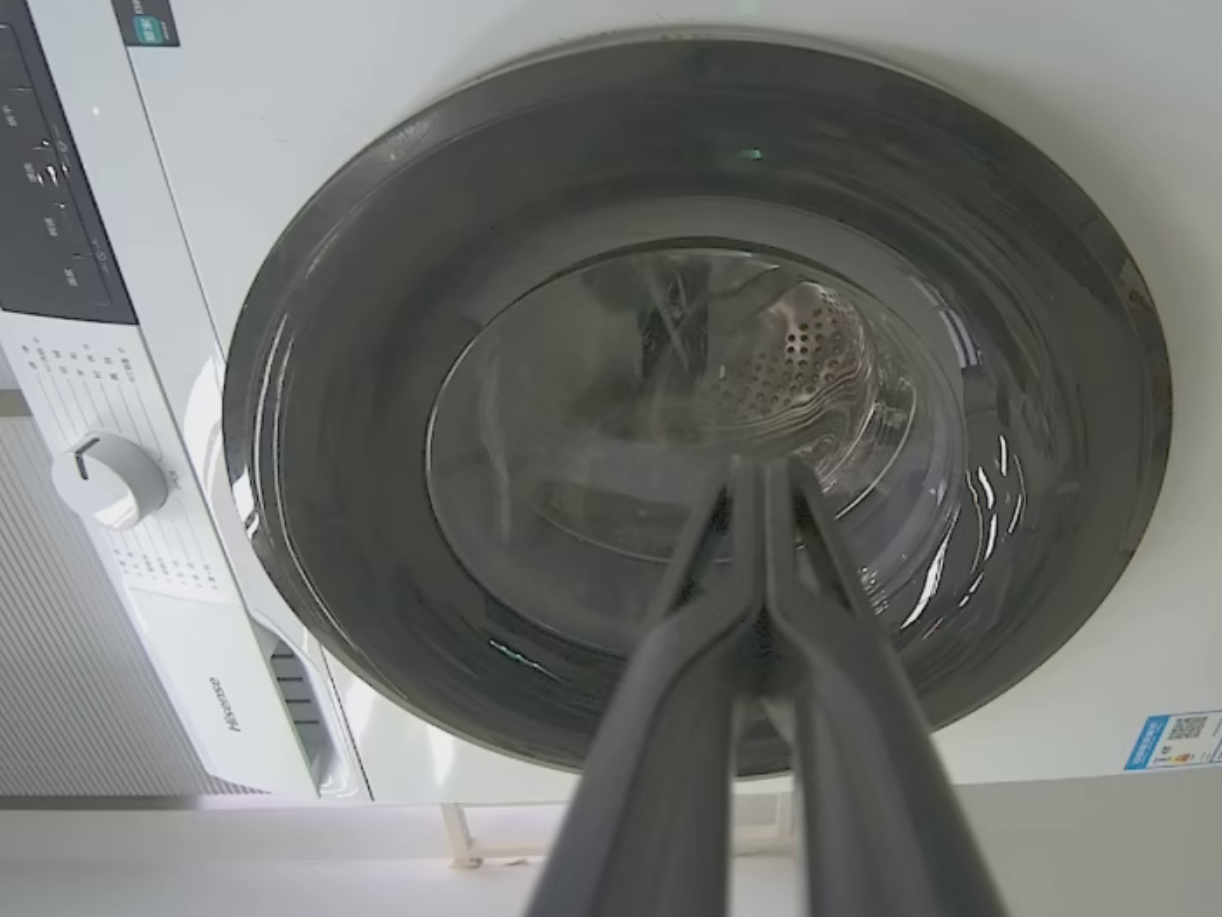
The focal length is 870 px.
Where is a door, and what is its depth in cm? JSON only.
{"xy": [354, 292], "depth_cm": 36.2}
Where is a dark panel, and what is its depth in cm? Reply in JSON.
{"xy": [2, 162], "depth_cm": 37.8}
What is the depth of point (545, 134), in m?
0.324
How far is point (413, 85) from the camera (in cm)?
36.3
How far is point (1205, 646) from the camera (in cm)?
56.2
